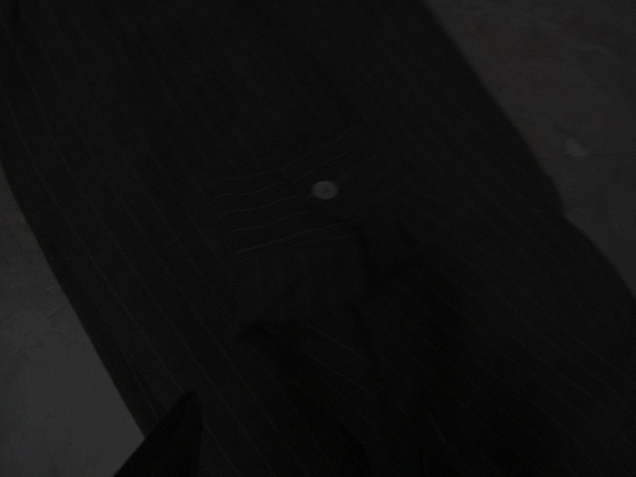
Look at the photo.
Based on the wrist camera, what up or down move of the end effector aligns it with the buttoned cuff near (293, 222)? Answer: up by 0.5 cm
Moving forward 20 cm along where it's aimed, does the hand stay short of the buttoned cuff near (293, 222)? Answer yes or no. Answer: no
